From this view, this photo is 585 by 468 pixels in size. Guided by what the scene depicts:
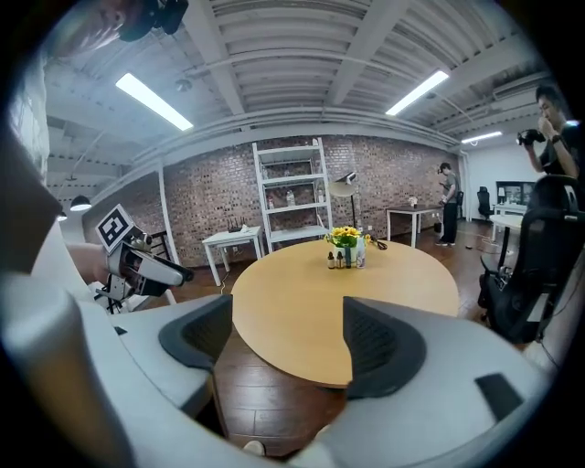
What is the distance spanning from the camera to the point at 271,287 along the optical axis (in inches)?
22.09

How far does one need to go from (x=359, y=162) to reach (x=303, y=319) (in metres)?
3.14

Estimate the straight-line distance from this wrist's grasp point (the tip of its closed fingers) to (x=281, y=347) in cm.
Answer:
29.6

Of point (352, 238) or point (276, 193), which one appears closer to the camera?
point (352, 238)

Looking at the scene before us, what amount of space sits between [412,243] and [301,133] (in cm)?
304.4

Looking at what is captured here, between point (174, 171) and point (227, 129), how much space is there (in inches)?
59.92

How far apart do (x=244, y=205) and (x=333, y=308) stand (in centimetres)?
252.4

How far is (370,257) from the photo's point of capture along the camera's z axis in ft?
2.22

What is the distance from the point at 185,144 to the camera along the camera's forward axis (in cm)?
225.0

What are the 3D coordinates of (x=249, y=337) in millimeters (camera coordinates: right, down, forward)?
(-107, 302, 314)

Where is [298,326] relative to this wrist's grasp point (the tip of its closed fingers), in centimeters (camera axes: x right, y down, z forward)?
(3.4, 22.4, 23.3)

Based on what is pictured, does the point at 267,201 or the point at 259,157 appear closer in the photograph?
the point at 259,157

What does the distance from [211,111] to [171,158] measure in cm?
137.3

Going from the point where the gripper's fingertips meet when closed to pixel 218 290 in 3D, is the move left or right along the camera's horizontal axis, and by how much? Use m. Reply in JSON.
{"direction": "left", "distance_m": 1.112}

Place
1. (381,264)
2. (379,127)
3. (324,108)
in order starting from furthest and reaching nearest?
(379,127), (324,108), (381,264)

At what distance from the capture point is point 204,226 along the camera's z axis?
2.61 metres

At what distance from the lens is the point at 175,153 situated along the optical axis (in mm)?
2276

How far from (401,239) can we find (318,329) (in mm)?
3515

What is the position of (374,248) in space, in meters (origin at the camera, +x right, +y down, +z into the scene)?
(0.538, 0.124, 0.781)

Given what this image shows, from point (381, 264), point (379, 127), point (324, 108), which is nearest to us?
point (381, 264)

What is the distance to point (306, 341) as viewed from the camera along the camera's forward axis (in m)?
0.29

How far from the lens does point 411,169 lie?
2.65 metres

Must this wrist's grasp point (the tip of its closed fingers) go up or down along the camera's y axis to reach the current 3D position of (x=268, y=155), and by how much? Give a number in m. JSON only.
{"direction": "up", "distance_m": 1.183}

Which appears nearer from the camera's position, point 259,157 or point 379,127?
point 259,157

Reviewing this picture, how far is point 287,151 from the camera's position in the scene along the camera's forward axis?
187.4 cm

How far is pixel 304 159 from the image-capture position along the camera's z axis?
2468 mm

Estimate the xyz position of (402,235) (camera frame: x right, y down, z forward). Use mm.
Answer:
(2877, 175, 2902)
